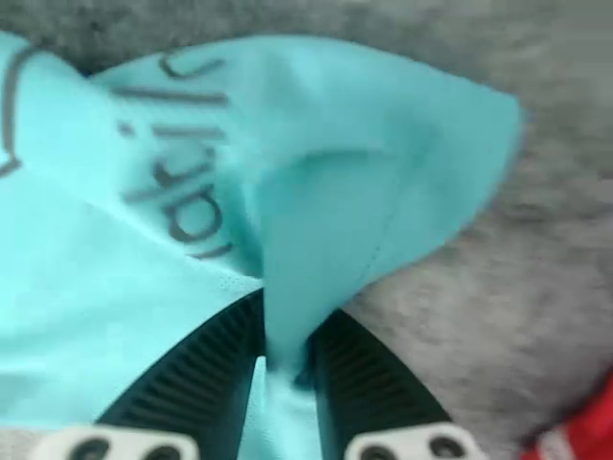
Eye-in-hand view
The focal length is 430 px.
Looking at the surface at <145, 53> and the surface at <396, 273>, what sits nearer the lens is the surface at <145, 53>.
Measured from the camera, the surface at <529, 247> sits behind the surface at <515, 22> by 2.7 cm.
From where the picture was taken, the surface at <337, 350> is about 10.5 cm away.
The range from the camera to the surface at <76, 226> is 13.1 cm.
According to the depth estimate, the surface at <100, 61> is 10.7 cm from the camera.
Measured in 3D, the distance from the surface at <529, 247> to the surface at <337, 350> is 6.4 cm.
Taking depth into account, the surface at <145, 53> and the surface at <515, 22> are 8.6 cm apart.
